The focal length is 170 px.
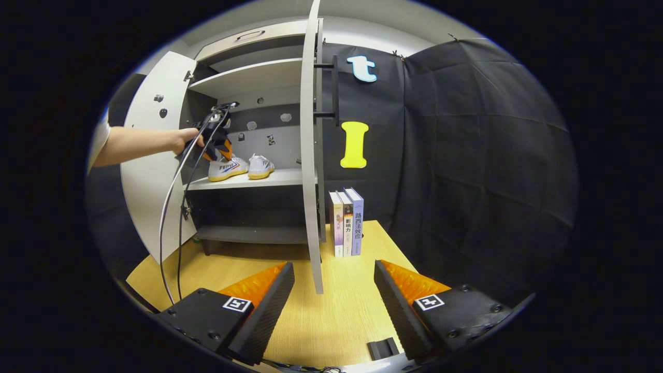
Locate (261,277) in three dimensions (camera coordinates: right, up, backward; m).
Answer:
(-0.056, -0.078, -0.106)

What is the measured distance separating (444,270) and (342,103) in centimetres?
123.6

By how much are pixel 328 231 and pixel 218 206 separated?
58.5 centimetres

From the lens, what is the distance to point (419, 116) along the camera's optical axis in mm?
823

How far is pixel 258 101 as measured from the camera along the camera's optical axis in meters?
0.601

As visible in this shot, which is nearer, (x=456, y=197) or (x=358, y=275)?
(x=358, y=275)

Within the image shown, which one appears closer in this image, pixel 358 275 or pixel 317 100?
pixel 317 100

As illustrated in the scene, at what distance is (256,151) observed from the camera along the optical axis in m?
0.676

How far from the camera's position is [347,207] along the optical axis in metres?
0.534

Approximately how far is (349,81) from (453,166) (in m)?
0.795

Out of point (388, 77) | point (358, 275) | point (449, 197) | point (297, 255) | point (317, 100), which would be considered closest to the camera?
point (317, 100)

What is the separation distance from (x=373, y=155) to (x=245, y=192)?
74.8 cm

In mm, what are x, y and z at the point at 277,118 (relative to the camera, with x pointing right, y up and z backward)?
(-243, 361, -641)

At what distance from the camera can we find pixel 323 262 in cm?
55.0

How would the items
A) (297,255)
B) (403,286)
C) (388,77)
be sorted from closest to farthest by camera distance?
(403,286), (297,255), (388,77)

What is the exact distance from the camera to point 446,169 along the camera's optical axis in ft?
2.328

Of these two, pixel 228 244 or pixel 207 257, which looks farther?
pixel 228 244

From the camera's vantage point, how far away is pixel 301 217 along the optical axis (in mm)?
661

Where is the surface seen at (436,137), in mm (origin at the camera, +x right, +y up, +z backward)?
(579, 336, -734)

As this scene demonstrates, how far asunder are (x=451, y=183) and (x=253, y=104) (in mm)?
1064

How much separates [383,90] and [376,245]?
1032 mm

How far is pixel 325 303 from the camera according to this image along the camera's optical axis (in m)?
0.359

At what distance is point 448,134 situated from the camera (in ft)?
2.136
